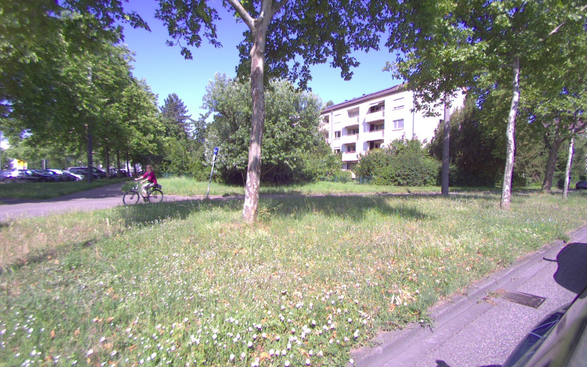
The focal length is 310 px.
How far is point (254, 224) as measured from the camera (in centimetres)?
738

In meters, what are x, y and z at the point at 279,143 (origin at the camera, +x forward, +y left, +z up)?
(22.52, 1.03, 2.84)

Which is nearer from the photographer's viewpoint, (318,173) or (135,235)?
(135,235)

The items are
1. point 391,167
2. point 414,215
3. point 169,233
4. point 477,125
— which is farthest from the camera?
point 477,125

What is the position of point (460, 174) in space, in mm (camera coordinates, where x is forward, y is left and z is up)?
(34816, -18825, 983)

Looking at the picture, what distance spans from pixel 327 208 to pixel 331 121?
150ft

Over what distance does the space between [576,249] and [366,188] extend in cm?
1857

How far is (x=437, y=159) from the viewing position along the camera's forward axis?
34.3 meters

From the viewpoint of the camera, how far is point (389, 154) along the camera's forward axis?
32.6 m

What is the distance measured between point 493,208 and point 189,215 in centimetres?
1160

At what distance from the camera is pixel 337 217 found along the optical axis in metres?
8.91

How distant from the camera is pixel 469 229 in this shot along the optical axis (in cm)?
775

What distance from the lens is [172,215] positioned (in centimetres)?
858

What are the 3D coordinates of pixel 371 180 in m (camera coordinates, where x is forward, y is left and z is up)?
(30.82, -7.73, 0.32)

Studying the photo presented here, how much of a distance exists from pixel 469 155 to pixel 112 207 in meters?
35.2

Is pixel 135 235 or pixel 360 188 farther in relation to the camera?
pixel 360 188

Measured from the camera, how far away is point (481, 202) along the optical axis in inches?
561

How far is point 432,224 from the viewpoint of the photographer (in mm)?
8428

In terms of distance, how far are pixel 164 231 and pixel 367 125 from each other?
43701 millimetres

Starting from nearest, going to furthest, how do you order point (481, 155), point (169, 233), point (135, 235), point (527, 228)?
point (135, 235) → point (169, 233) → point (527, 228) → point (481, 155)

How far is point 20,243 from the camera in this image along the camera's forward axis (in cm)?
555

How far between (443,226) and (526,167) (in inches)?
1563

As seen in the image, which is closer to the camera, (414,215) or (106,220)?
(106,220)
